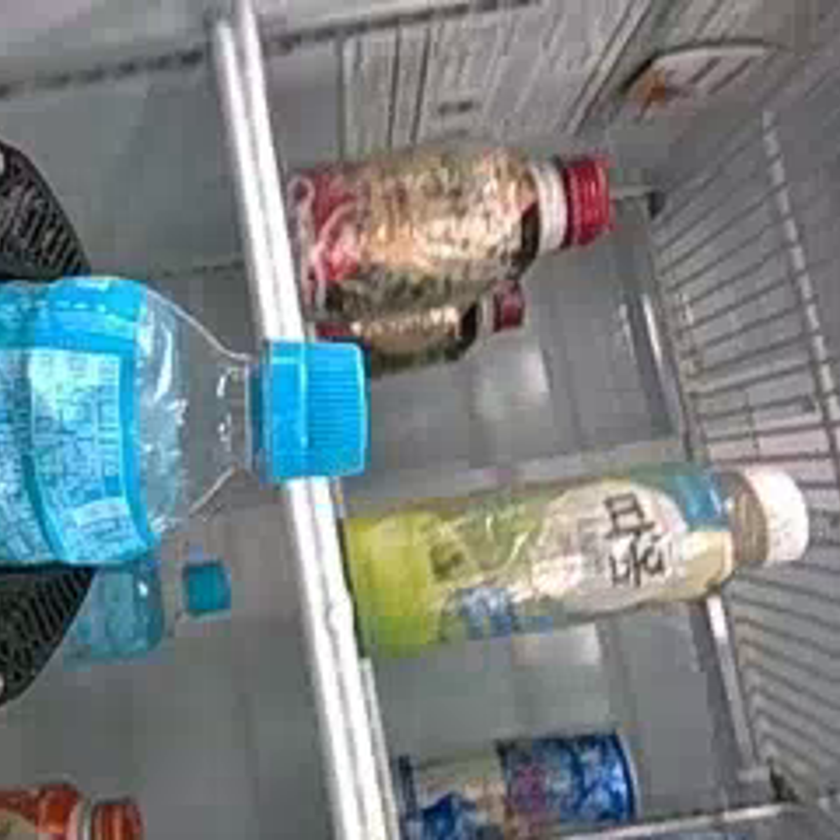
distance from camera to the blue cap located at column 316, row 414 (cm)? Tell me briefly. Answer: 18 centimetres from the camera.
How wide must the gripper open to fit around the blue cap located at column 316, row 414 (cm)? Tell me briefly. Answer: Probably around 2 centimetres.
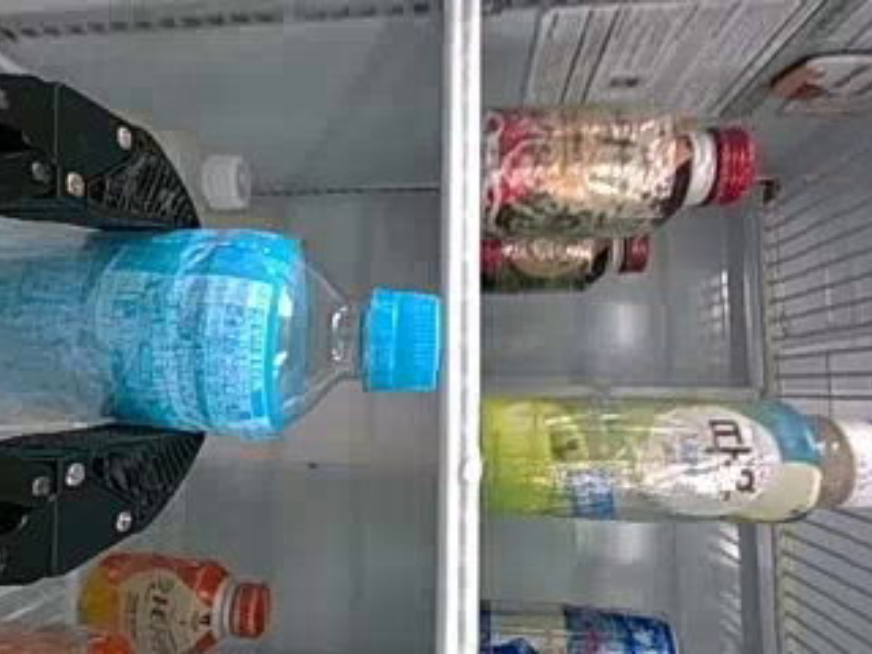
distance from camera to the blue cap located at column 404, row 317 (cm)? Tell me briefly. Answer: 18 centimetres from the camera.
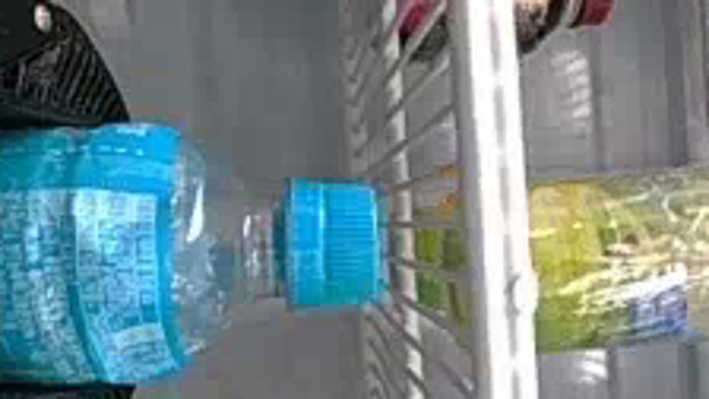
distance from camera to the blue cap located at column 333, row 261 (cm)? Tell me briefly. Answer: 18 centimetres from the camera.
